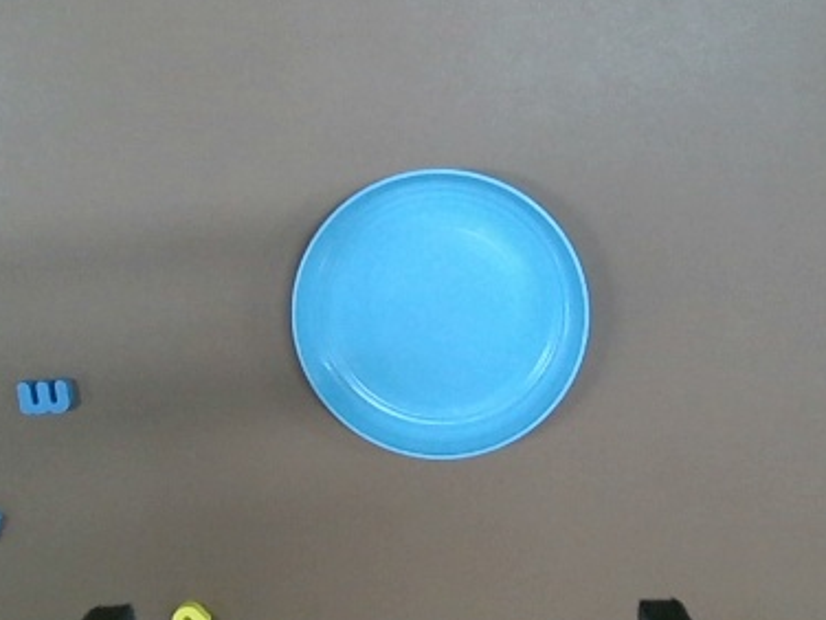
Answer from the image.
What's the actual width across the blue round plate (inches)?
7.8 inches.
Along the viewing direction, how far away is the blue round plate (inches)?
23.0 inches.
